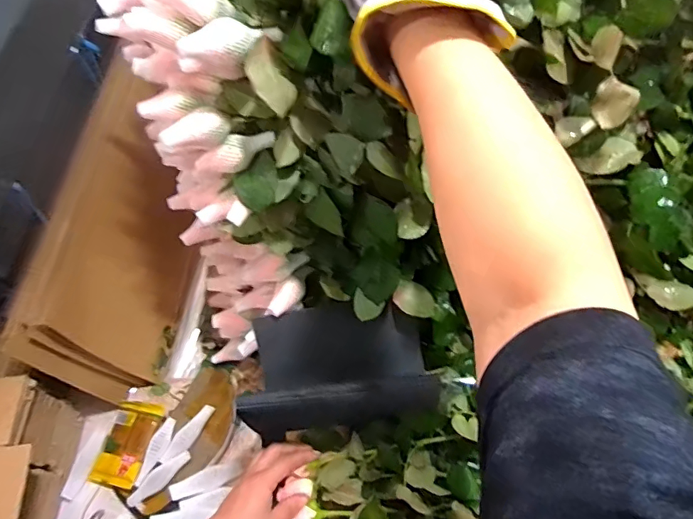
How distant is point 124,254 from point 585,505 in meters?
0.676

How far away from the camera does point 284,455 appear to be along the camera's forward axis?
0.546 m

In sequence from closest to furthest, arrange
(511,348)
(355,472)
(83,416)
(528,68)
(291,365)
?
(511,348), (528,68), (355,472), (291,365), (83,416)

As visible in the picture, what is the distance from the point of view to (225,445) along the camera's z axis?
0.644 m

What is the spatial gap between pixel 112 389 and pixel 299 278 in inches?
12.99

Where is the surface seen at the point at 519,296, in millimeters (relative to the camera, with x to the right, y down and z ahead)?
(87, 18, 239)

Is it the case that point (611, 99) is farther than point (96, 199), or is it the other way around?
point (96, 199)

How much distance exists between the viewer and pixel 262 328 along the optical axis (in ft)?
2.073

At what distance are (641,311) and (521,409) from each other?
596mm

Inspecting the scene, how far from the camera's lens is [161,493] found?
2.021ft

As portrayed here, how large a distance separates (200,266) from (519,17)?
59.4cm

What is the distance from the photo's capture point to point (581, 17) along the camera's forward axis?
49.3cm

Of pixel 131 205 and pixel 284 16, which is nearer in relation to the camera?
pixel 284 16

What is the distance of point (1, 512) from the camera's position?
48.8cm

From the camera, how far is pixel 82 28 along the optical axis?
787 mm

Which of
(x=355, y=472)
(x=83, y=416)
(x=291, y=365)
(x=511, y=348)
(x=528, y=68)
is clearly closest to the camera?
(x=511, y=348)

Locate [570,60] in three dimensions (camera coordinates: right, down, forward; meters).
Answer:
(0.228, -0.202, 0.483)

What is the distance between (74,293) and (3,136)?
0.206m

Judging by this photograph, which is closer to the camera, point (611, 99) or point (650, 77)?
point (611, 99)

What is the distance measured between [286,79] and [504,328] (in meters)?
0.289

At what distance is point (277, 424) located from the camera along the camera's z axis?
0.569m

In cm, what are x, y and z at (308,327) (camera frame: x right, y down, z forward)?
(-5.0, 9.0, 63.1)

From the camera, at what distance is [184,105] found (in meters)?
0.447
